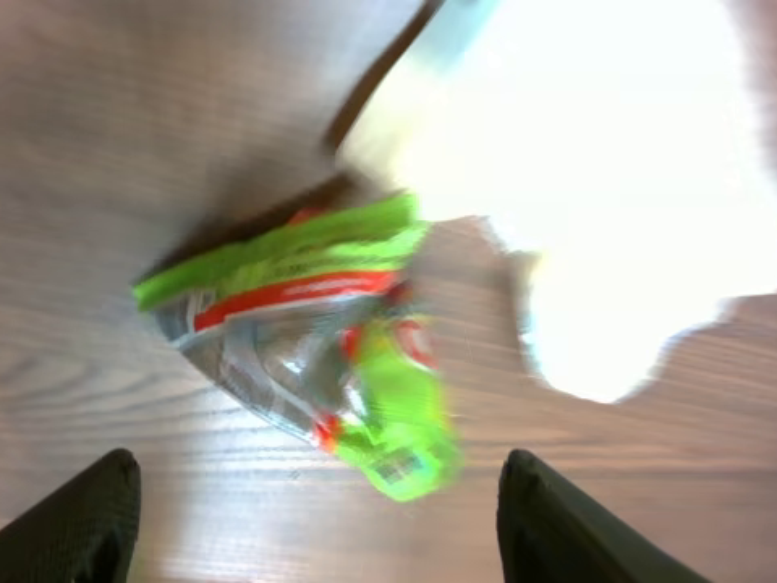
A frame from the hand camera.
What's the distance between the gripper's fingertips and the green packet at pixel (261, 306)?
About 4.6 inches.
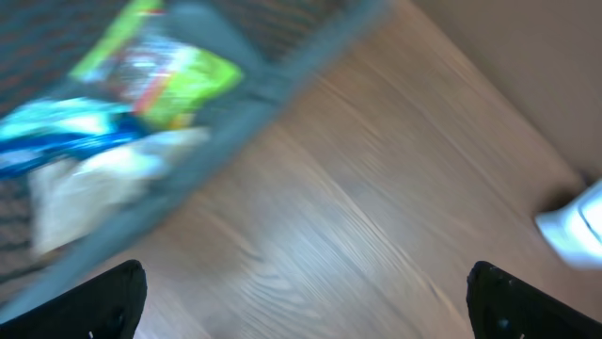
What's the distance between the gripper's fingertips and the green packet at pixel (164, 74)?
About 16.7 inches.
